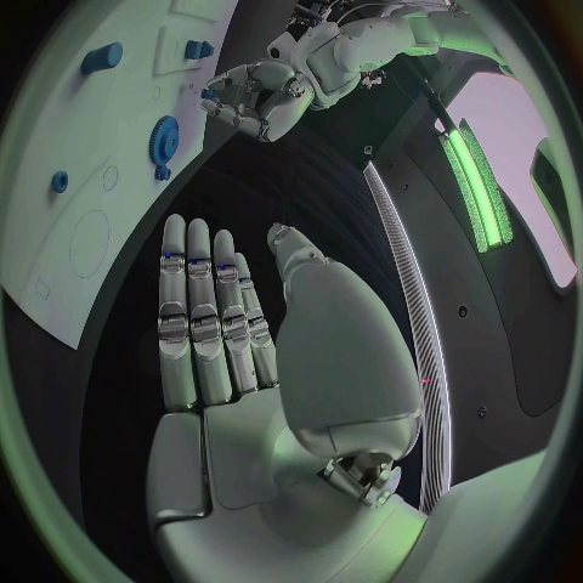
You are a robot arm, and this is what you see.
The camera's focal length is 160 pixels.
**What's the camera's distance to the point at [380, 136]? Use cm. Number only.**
223.4

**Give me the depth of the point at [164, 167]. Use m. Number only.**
0.184

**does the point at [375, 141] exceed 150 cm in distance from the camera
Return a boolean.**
true

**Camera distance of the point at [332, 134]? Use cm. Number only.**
228.3

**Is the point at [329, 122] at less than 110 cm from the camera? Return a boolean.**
false

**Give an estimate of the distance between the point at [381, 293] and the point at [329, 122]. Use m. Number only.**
2.459

